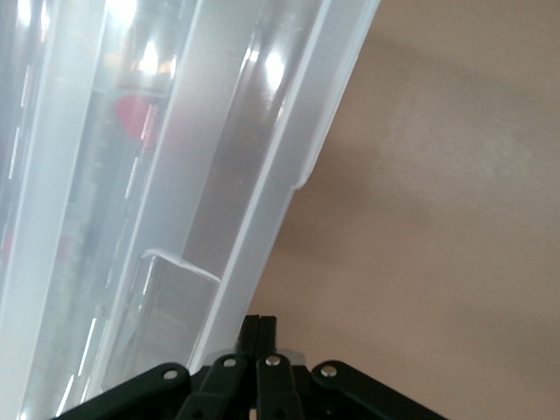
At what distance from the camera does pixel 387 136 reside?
27.9cm

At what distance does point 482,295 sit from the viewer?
0.283m

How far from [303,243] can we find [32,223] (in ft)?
0.667

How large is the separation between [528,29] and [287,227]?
23.8cm

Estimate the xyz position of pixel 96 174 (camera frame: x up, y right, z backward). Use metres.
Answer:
(0.022, -0.110, -0.200)

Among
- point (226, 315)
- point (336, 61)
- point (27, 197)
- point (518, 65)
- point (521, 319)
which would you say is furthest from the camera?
point (521, 319)

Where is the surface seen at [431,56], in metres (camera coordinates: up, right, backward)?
(0.120, 0.116, -0.261)

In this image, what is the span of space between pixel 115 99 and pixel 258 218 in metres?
0.112

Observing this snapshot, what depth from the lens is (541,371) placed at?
28.3cm

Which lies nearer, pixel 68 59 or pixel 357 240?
pixel 68 59

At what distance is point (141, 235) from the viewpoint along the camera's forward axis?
7.88 inches

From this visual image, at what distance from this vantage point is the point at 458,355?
0.297 meters

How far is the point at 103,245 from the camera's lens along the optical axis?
0.682 feet

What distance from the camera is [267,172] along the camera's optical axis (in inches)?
5.90

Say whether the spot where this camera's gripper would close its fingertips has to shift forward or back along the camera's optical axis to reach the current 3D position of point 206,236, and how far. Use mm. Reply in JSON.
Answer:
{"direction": "forward", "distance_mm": 33}

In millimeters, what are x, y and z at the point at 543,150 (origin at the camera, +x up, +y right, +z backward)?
(47, 199, -254)

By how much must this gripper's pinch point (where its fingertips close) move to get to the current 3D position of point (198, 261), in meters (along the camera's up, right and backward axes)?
(0.030, -0.039, -0.036)

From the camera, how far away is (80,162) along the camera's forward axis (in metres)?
0.196

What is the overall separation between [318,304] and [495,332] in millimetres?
152

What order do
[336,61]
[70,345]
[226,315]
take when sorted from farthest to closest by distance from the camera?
[70,345] → [226,315] → [336,61]

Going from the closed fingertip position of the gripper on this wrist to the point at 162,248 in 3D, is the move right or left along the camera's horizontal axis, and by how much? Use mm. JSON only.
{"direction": "left", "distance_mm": 60}

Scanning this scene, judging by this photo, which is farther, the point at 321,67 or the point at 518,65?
the point at 518,65

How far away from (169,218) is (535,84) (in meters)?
0.276

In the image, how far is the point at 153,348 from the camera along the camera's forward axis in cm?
21.0

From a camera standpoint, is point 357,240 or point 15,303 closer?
point 15,303

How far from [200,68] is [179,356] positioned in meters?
0.168

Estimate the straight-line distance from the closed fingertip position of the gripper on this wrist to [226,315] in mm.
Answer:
20
